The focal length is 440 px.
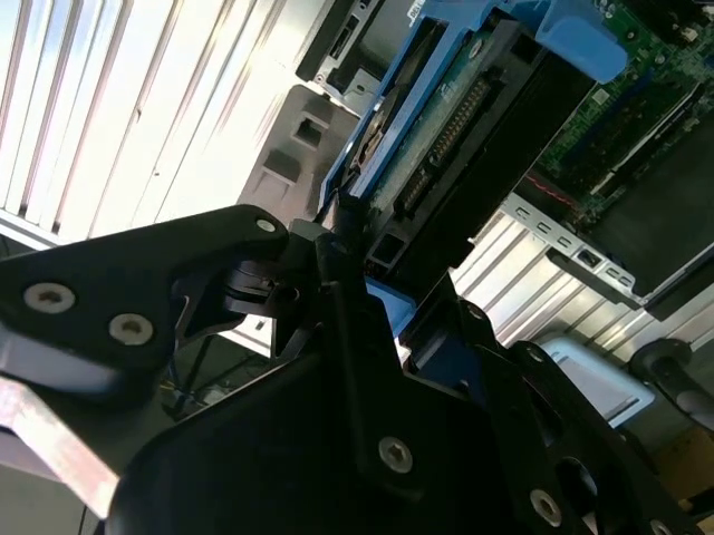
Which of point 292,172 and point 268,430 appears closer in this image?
point 268,430

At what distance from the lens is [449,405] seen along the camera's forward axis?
0.299 ft

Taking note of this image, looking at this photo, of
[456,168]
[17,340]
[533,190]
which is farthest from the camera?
[533,190]

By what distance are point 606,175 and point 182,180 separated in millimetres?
435

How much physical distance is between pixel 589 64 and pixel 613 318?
0.591 m

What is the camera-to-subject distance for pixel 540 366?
12.1 centimetres

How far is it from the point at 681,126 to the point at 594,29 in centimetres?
45.2

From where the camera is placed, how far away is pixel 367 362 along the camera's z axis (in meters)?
0.083

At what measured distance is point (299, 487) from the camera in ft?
0.208

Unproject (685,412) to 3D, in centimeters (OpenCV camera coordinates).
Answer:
(43.3, 19.6, 57.3)

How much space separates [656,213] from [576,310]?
0.201 metres

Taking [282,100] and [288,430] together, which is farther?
[282,100]

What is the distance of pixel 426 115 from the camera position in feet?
0.440

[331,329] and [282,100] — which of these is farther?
[282,100]

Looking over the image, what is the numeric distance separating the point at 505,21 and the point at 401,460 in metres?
0.102

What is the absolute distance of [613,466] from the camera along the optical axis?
0.310 ft

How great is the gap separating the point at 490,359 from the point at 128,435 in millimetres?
77

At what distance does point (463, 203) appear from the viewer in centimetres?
12.1

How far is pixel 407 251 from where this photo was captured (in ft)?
0.424

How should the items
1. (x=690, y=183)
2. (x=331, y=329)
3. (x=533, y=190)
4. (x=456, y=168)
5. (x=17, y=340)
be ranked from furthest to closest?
(x=690, y=183) → (x=533, y=190) → (x=456, y=168) → (x=331, y=329) → (x=17, y=340)

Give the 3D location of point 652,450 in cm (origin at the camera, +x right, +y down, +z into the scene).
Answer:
(136.1, 85.8, 200.4)

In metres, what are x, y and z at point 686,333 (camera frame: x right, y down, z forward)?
(0.463, 0.097, 0.610)

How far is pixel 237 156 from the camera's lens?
1.580ft
